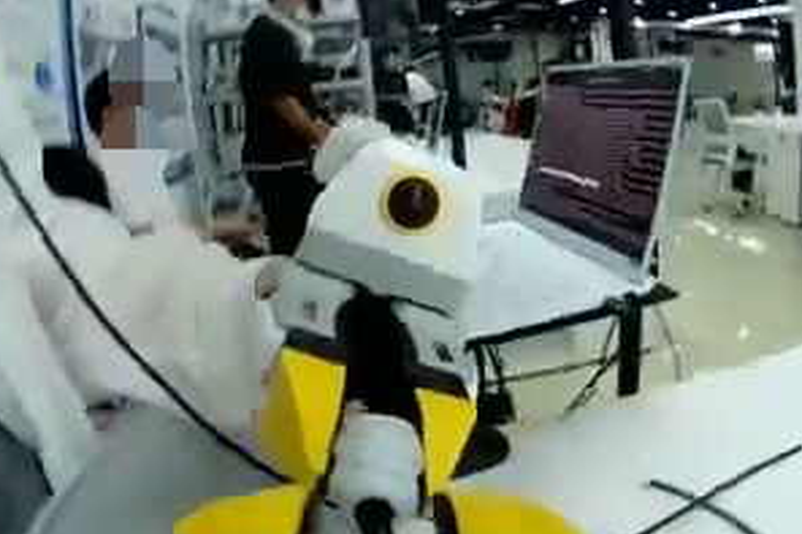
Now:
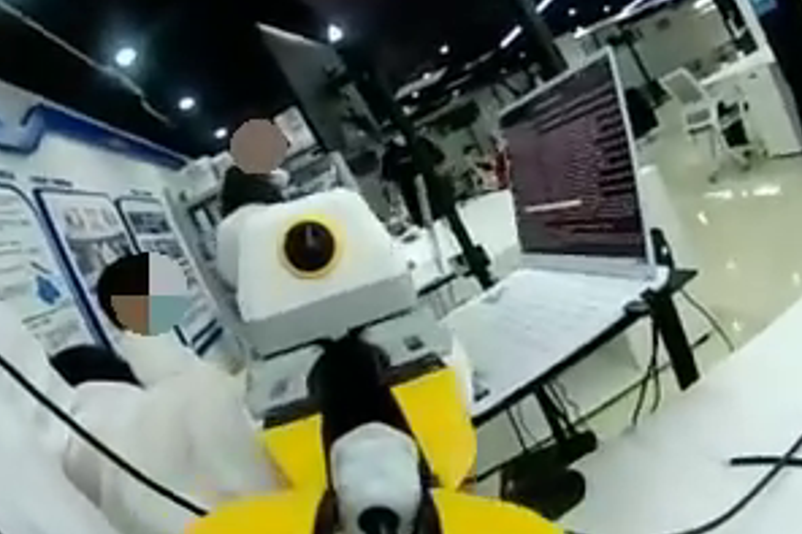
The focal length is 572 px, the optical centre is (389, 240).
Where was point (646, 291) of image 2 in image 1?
[628, 293]
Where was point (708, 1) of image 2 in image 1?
[768, 50]
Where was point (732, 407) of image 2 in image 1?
[665, 433]
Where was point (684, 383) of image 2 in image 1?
[623, 390]
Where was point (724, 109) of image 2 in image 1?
[743, 154]
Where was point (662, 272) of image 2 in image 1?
[648, 282]
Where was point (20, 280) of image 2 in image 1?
[21, 58]
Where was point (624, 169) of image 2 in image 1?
[653, 173]
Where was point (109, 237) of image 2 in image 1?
[119, 40]
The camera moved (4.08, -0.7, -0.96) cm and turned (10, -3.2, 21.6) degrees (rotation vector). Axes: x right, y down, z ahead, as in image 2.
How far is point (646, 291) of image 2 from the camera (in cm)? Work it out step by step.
In image 1: (628, 293)
Lens distortion: too large to triangulate
Depth ≈ 54.6 cm
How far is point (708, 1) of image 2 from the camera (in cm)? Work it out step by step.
In image 1: (768, 50)
Lens distortion: too large to triangulate
Depth ≈ 469.2 cm
